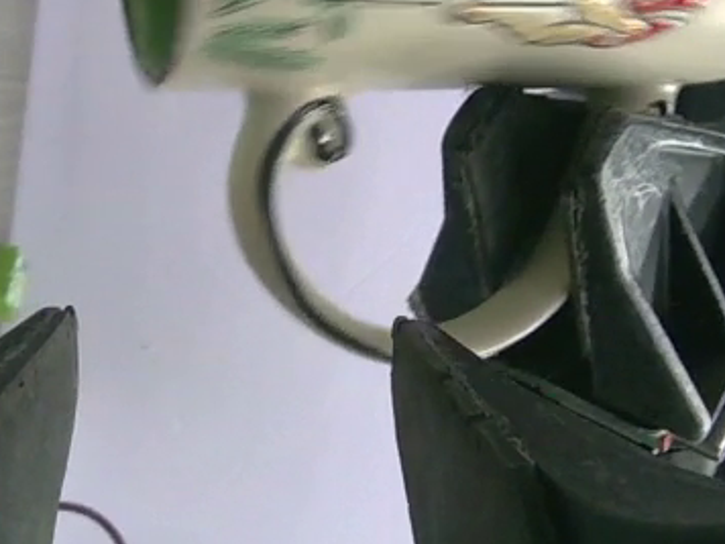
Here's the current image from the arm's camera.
the surface at (165, 447) camera depth: 0.85 meters
the surface at (685, 39) camera depth: 0.14 meters
the surface at (671, 386) camera depth: 0.17 meters
the surface at (630, 312) camera depth: 0.16 meters
the surface at (589, 479) camera depth: 0.08 meters
the surface at (420, 473) camera depth: 0.12 meters
the surface at (671, 386) to the surface at (630, 312) straight line: 0.02 meters
est. distance the surface at (589, 479) to the surface at (35, 469): 0.07 meters
